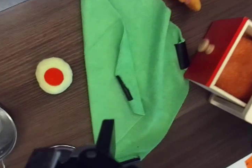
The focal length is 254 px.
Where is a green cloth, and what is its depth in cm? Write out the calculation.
Position in the image: (142, 61)
Opposite edges: (85, 69), (178, 60)
Span in the image = sqrt((178 - 85)^2 + (69 - 60)^2) = 93 px
Actual span ≈ 15.7 cm
Distance = focal length * actual span / span in the image = 254 * 15.7 / 93 = 42.9 cm
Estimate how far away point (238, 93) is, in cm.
40.8
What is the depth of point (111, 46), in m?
0.397
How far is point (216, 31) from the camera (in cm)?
41.3
